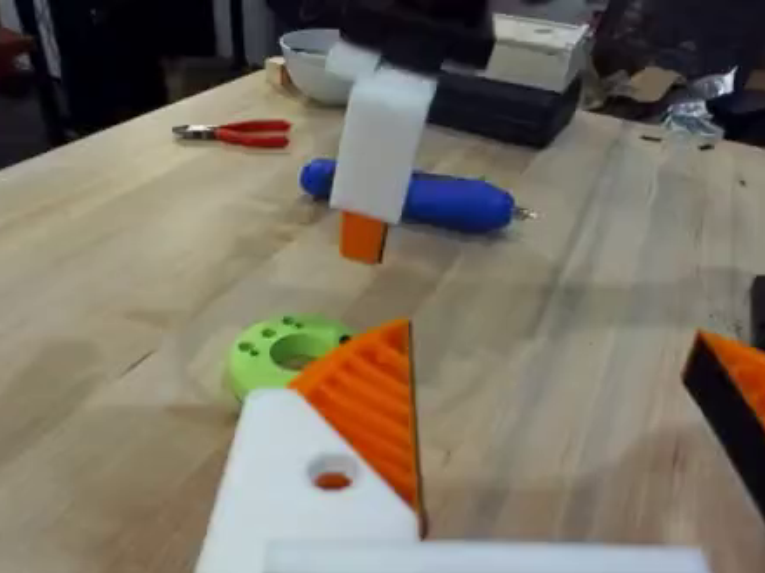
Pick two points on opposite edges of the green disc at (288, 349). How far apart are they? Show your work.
True size: about 8.2 cm
Edge pixels: (228, 368), (350, 330)
Size in pixels = sqrt((350 - 228)^2 + (368 - 330)^2) = 128 px
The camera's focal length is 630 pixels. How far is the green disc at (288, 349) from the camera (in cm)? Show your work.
Distance from the camera = focal length * true size / size in pixels = 630 * 8.2 / 128 = 40.4 cm
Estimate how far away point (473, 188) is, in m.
0.57
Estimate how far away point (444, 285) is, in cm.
51.4
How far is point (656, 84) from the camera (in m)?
1.36
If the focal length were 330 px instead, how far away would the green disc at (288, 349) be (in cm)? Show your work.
Distance from the camera = focal length * true size / size in pixels = 330 * 8.2 / 128 = 21.1 cm
